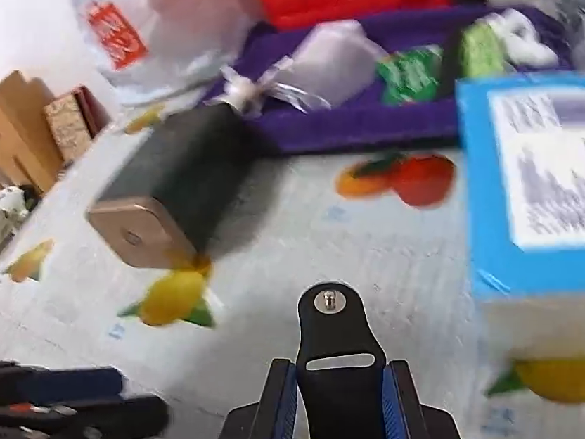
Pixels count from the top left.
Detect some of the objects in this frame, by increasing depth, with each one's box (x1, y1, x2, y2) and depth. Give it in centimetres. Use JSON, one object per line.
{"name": "green snack packet", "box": [461, 21, 508, 78], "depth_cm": 28.2}
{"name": "purple tray", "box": [205, 5, 572, 155], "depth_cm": 29.2}
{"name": "green snack packet", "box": [377, 45, 441, 106], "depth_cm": 32.7}
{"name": "clear plastic bag", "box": [262, 20, 387, 113], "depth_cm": 38.0}

